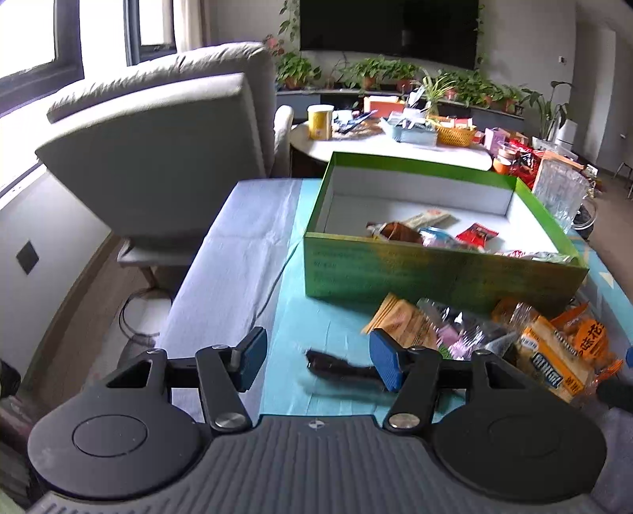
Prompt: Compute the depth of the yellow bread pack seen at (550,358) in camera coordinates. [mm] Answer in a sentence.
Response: From the lens, the yellow bread pack seen at (550,358) is about 160 millimeters away.

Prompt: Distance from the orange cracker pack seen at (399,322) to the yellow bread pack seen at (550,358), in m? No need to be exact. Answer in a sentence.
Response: The straight-line distance between the yellow bread pack seen at (550,358) and the orange cracker pack seen at (399,322) is 0.12 meters.

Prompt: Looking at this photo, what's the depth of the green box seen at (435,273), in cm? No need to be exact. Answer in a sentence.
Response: The green box seen at (435,273) has a depth from the camera of 23 centimeters.

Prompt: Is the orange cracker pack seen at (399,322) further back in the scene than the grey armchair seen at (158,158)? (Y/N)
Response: N.

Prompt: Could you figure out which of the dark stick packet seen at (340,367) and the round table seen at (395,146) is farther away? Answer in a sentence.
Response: Of the dark stick packet seen at (340,367) and the round table seen at (395,146), the one farther from the camera is the round table.

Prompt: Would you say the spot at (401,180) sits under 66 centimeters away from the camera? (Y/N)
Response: Y.

